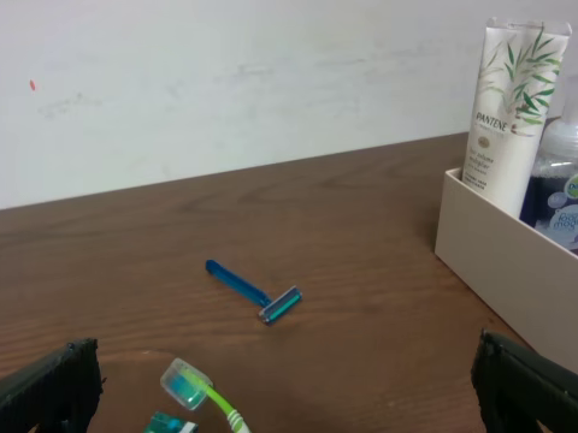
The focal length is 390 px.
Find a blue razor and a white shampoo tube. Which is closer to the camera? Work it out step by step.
Blue razor: pixel (277, 307), depth: about 33.7 cm
White shampoo tube: pixel (525, 46), depth: about 26.0 cm
Compare the depths: 26.0 < 33.7
Closer to the camera: white shampoo tube
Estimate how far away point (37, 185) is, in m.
0.571
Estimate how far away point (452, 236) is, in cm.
35.1
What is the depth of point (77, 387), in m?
0.085
